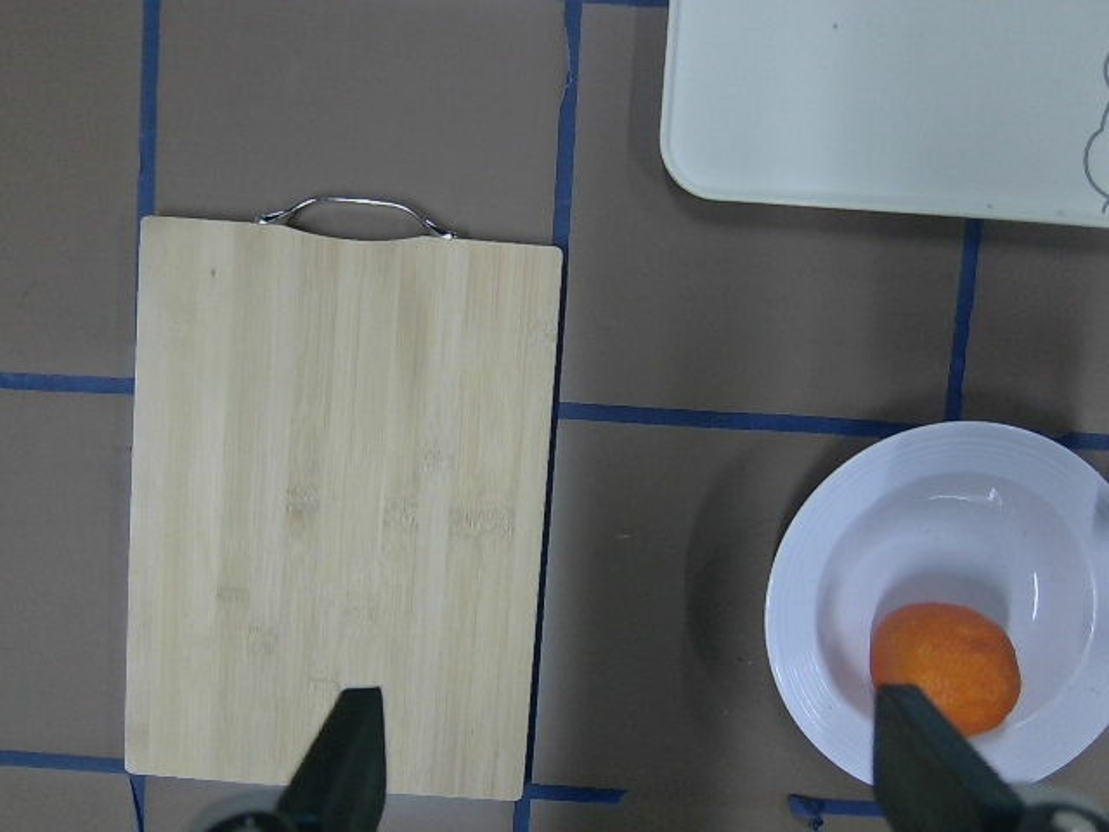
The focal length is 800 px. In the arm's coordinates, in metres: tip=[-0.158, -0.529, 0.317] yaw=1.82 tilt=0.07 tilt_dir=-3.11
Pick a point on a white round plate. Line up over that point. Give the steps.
White round plate: pixel (979, 515)
Where the gripper would land: (576, 490)
Gap right in the image: about 0.240 m
Gap up in the image: about -0.021 m
Image right, in the arm's axes = (cos(yaw), sin(yaw)) = (cos(1.82), sin(1.82)) = (-0.247, 0.969)
Image up, in the arm's axes = (-sin(yaw), cos(yaw)) = (-0.969, -0.247)
Move = gap right * image right + gap up * image up = 0.240 * (-0.247, 0.969) + (-0.021) * (-0.969, -0.247) = (-0.039, 0.238) m
Goal = tip + move = (-0.158, -0.529) + (-0.039, 0.238) = (-0.197, -0.291) m
Distance to move = sqrt((-0.039)^2 + 0.238^2) = 0.241 m
Lined up before moving (within 0.02 m)? 0.241 >= 0.02, so no
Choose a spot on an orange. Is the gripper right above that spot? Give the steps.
Orange: pixel (941, 649)
Where the gripper would land: (576, 490)
Gap right in the image: about 0.192 m
Gap up in the image: about -0.083 m
Image right, in the arm's axes = (cos(yaw), sin(yaw)) = (cos(1.82), sin(1.82)) = (-0.247, 0.969)
Image up, in the arm's axes = (-sin(yaw), cos(yaw)) = (-0.969, -0.247)
Move = gap right * image right + gap up * image up = 0.192 * (-0.247, 0.969) + (-0.083) * (-0.969, -0.247) = (0.033, 0.207) m
Goal = tip + move = (-0.158, -0.529) + (0.033, 0.207) = (-0.125, -0.322) m
Distance to move = sqrt(0.033^2 + 0.207^2) = 0.210 m
Lined up (within 0.02 m)? 0.210 >= 0.02, so no
